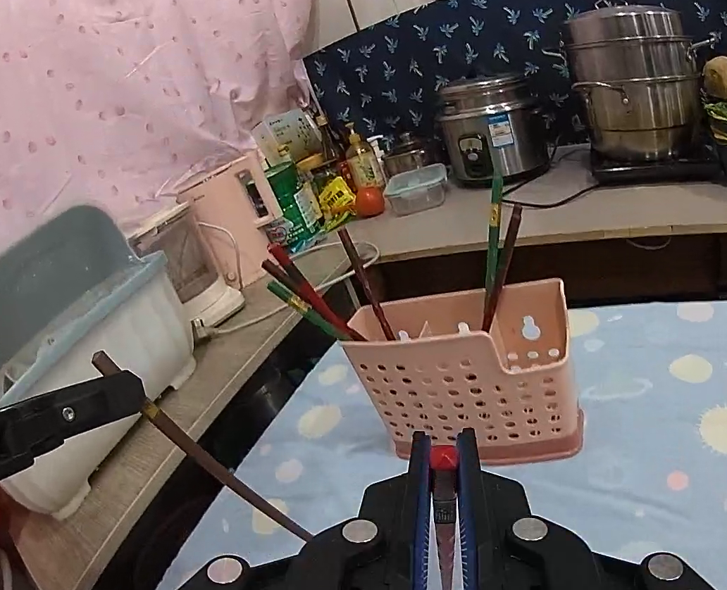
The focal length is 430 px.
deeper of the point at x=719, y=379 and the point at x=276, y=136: the point at x=276, y=136
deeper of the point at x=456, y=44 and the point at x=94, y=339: the point at x=456, y=44
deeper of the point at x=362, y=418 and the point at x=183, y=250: the point at x=183, y=250
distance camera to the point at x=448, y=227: 84 centimetres
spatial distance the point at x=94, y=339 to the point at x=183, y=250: 35 centimetres
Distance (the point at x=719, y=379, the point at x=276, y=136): 125 centimetres
